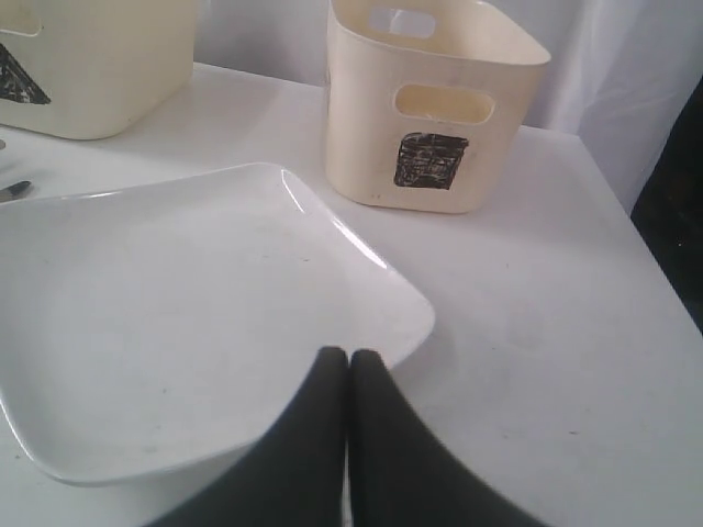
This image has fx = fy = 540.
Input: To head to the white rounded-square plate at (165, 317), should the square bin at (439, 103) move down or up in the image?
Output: down
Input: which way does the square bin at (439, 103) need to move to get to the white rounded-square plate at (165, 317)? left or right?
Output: left
